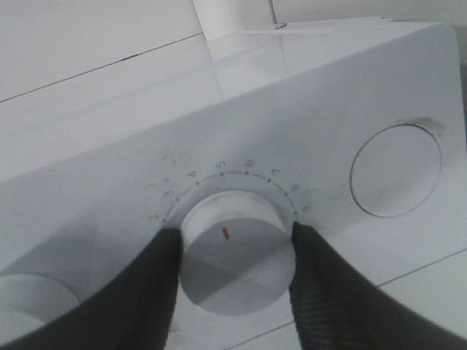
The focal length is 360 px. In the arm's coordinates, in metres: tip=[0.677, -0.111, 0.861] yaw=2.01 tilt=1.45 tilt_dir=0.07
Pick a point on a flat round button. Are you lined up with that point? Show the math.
Flat round button: at (396, 169)
Spot straight below the gripper: (233, 255)
Gap right in the picture ≈ -0.007 m (measured in the arm's xy plane; from this camera angle, the point appears right of the landing spot)
Gap up in the picture ≈ -0.011 m (measured in the arm's xy plane; from this camera angle, the point appears above the landing spot)
Picture right, in the arm's axes = (cos(yaw), sin(yaw)) = (cos(2.01), sin(2.01)) = (-0.425, 0.905)
Picture up, in the arm's axes = (-sin(yaw), cos(yaw)) = (-0.905, -0.425)
Move = gap right · picture right + gap up · picture up = -0.007 · (-0.425, 0.905) + (-0.011) · (-0.905, -0.425) = (0.013, -0.002) m
Goal = tip + move = (0.677, -0.111) + (0.013, -0.002) = (0.690, -0.113) m
Distance to move = √(0.013² + (-0.002)²) = 0.013 m
Lined up (within 0.02 m)? 0.013 < 0.02, so yes
